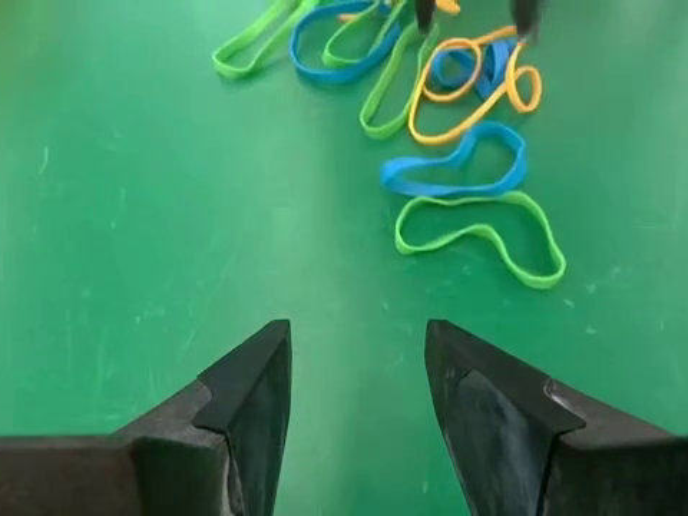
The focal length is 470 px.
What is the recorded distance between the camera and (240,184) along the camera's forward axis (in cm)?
21.4

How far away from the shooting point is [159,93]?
0.252 metres

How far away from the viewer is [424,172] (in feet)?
0.672

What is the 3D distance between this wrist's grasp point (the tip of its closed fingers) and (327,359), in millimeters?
63

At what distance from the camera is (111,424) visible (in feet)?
0.542

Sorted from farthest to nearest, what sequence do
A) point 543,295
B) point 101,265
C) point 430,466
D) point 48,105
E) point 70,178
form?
point 48,105, point 70,178, point 101,265, point 543,295, point 430,466

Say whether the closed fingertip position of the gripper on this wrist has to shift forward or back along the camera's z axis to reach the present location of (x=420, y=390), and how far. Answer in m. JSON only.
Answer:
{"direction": "forward", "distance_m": 0.051}

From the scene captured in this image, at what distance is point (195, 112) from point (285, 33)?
67mm

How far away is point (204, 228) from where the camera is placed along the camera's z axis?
0.670 feet

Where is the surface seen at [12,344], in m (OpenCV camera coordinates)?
(-0.140, 0.037, 0.186)

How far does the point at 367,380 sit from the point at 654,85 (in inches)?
7.24

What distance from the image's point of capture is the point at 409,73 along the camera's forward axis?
234 millimetres

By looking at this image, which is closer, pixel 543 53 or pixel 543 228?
pixel 543 228

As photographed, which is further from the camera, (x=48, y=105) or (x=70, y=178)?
(x=48, y=105)

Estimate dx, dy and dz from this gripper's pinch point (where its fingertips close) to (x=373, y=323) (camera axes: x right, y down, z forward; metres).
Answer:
(0.007, 0.004, 0.064)

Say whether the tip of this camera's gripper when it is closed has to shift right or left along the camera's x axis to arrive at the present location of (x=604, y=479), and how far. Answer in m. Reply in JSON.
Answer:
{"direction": "right", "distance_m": 0.025}

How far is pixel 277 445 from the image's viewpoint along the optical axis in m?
0.088

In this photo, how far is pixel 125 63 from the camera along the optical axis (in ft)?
0.886

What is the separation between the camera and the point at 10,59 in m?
0.288

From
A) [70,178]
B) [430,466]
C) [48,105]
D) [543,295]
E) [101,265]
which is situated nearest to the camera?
[430,466]

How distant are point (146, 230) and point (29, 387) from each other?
0.080m

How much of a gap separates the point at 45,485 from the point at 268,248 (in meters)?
0.163

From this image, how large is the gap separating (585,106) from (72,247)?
0.242m

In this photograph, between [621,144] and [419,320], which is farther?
[621,144]

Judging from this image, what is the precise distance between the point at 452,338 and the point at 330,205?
0.388ft

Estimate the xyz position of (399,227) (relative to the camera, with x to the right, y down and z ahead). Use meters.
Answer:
(0.022, -0.012, 0.189)

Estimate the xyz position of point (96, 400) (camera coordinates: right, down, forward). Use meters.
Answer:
(-0.095, 0.055, 0.170)
